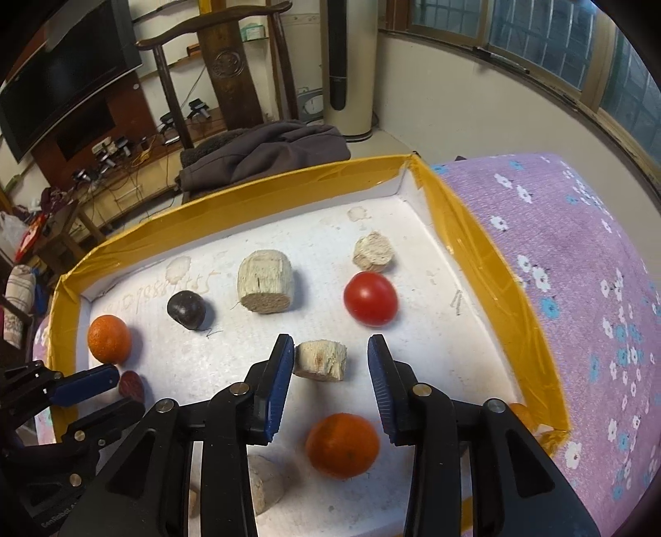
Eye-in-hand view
Input: Splitting the image with a vertical line between the tomato @ (x=370, y=297) and the pale beige fruit chunk @ (x=265, y=282), is the pale beige fruit chunk @ (x=265, y=282) in the right or left part?
(a) left
(b) right
Output: (a) left
Input: If something were placed exactly halfway between the pale beige fruit chunk @ (x=265, y=282) and the tomato @ (x=370, y=297), would it appear to the left of the pale beige fruit chunk @ (x=265, y=282)?
(a) no
(b) yes
Output: (a) no
